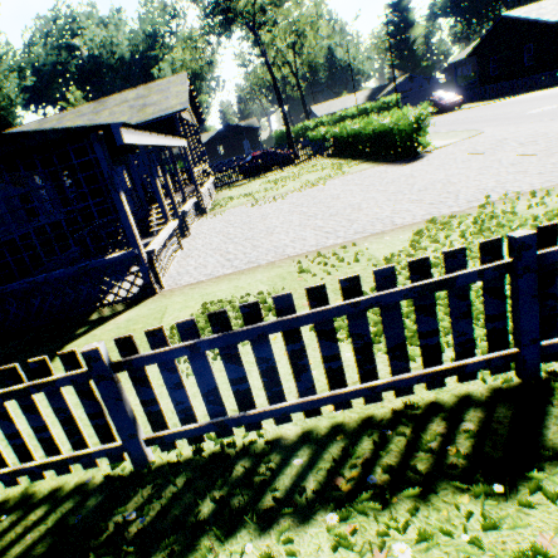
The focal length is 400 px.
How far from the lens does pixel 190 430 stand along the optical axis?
3537 millimetres

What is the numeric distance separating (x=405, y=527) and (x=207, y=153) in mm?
79912

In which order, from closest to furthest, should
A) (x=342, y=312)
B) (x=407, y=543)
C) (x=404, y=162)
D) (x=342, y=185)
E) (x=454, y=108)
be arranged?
(x=407, y=543) < (x=342, y=312) < (x=342, y=185) < (x=404, y=162) < (x=454, y=108)

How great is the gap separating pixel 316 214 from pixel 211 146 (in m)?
69.8

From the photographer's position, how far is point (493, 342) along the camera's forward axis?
3.61 m

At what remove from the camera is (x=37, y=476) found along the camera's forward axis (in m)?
3.58

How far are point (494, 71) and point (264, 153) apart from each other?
2944cm

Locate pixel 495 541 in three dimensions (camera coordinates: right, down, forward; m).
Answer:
(1.23, 1.52, 2.45)

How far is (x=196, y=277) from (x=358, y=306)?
6.40m

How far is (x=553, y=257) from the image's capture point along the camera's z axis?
337 cm

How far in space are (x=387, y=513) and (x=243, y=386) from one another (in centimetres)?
143

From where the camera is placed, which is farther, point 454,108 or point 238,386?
point 454,108

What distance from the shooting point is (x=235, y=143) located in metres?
76.9

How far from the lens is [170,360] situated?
3301 mm

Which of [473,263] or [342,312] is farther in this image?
[473,263]

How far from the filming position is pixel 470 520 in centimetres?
259

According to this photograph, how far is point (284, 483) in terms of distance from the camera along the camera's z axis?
312 cm

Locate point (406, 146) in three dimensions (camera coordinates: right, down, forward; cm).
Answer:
(536, -570, 1836)

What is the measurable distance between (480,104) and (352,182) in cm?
2643

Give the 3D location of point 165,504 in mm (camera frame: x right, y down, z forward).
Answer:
(-937, 1840, 3132)

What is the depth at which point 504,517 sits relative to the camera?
2559 mm

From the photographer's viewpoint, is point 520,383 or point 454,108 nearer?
point 520,383

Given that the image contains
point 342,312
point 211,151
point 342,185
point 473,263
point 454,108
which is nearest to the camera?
point 342,312
